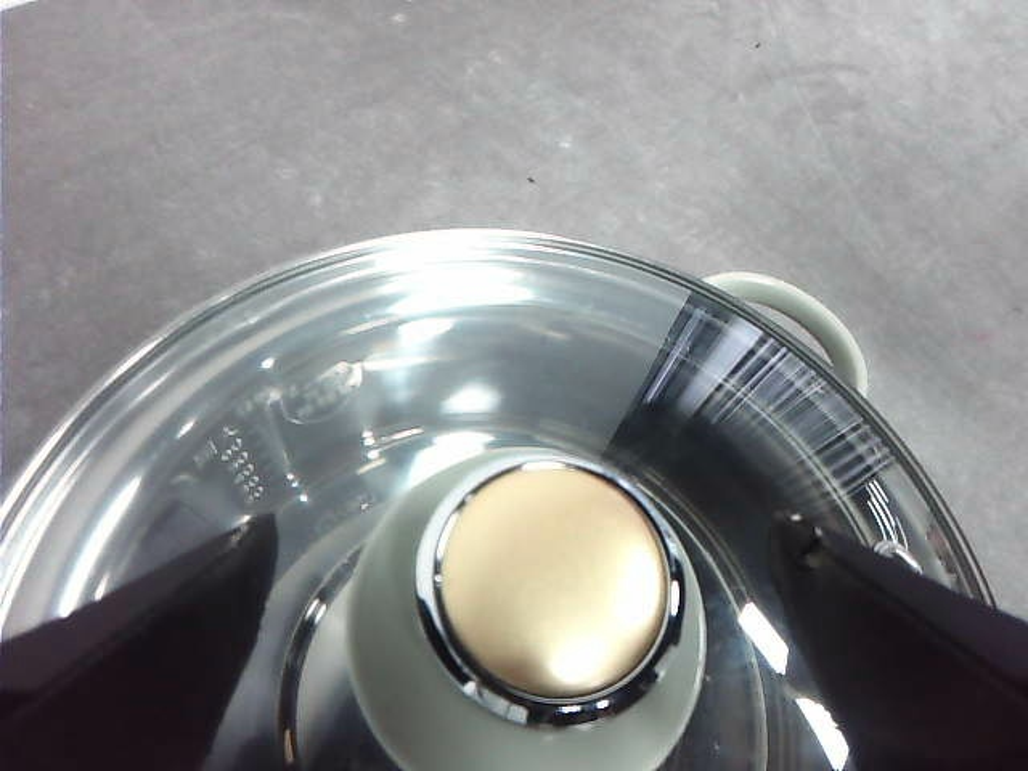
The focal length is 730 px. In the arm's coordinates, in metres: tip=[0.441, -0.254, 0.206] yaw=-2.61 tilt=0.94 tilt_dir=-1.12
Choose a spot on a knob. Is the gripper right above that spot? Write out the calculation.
Knob: at (554, 587)
Where the gripper would land: (525, 533)
Offset right in the picture: about 0.004 m
Offset up in the picture: about -0.011 m
Picture right, in the arm's axes = (cos(yaw), sin(yaw)) = (cos(-2.61), sin(-2.61)) = (-0.862, -0.507)
Picture up, in the arm's axes = (-sin(yaw), cos(yaw)) = (0.507, -0.862)
Move = offset right * picture right + offset up * picture up = 0.004 * (-0.862, -0.507) + (-0.011) * (0.507, -0.862) = (-0.009, 0.007) m
Target = tip + move = (0.441, -0.254) + (-0.009, 0.007) = (0.432, -0.247) m
Distance to move = sqrt((-0.009)^2 + 0.007^2) = 0.011 m
Lined up (within 0.02 m)? 0.011 < 0.02, so yes
